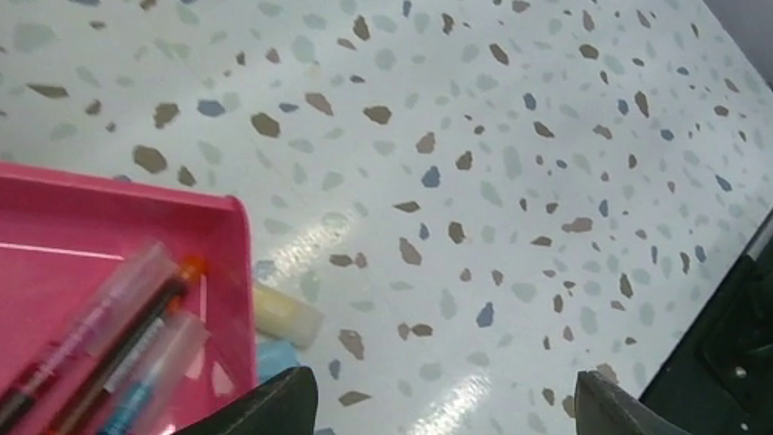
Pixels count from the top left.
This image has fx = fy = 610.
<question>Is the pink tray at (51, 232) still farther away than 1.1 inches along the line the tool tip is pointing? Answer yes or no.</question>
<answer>Yes</answer>
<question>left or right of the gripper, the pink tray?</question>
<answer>Left</answer>
